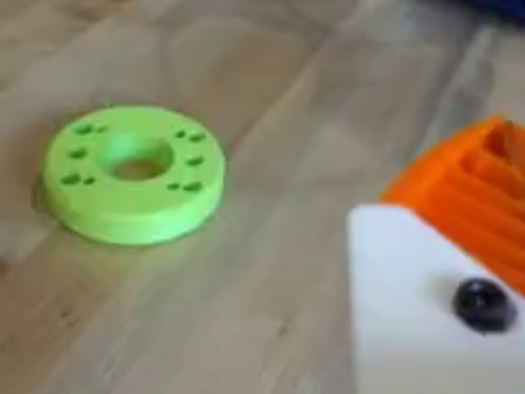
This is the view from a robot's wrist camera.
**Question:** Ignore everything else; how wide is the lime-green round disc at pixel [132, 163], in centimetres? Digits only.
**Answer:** 8.7

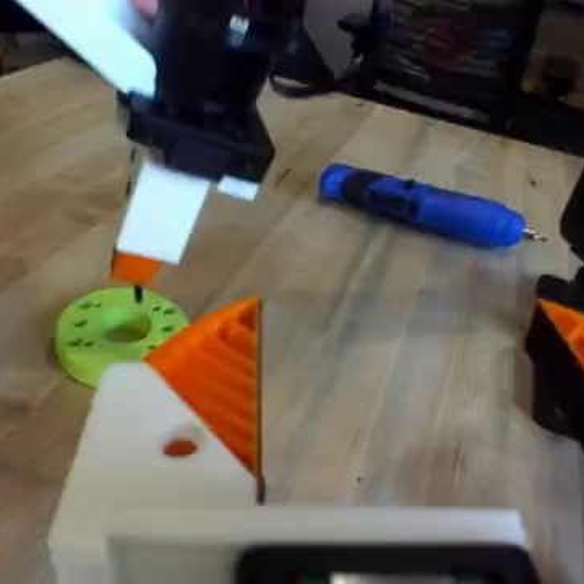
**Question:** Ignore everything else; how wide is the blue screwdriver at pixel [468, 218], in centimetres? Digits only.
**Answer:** 4.3

